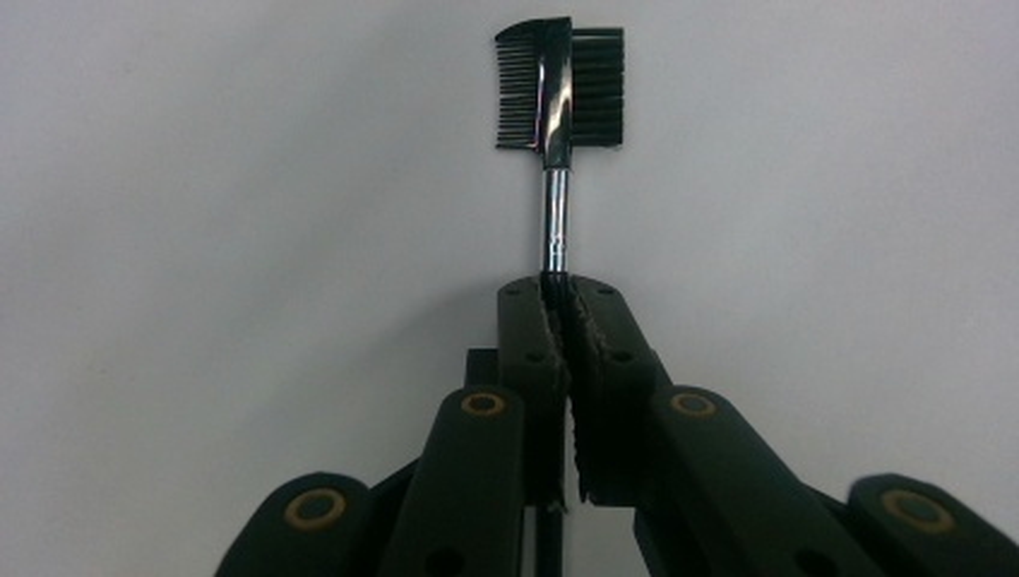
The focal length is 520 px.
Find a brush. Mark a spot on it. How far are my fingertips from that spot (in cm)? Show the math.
Where the fingertips would meet: pixel (556, 318), depth ~ 11.2 cm
Brush: pixel (561, 61), depth ~ 10.5 cm
Ahead = object depth - fingertip depth = 10.5 - 11.2 = -0.7 cm
Right of the fingertips ~ 0.0 cm
Down from the fingertips ~ -5.3 cm
Straight-line distance = sqrt(ahead**2 + right**2 + down**2) = sqrt((-0.7)**2 + 0.0**2 + (-5.3)**2) = 5.3 cm
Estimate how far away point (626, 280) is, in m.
0.110
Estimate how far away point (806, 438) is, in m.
0.110
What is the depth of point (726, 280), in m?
0.109
